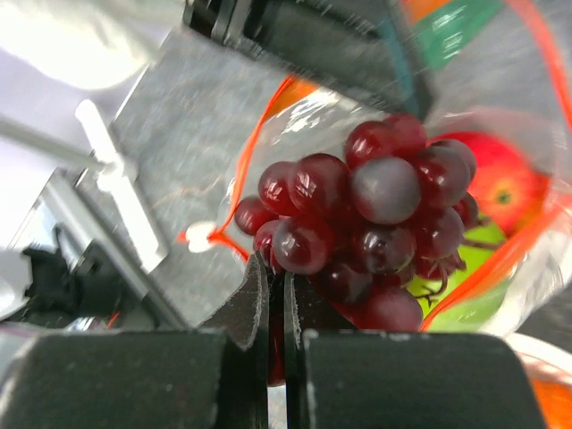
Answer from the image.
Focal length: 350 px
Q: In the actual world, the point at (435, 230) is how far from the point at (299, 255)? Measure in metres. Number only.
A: 0.049
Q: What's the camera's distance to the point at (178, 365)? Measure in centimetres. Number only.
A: 3.1
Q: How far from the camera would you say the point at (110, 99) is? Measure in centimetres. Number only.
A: 63.1
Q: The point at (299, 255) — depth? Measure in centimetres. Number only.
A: 10.7
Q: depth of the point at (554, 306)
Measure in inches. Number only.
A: 10.7
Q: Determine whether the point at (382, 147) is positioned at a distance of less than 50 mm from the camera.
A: No
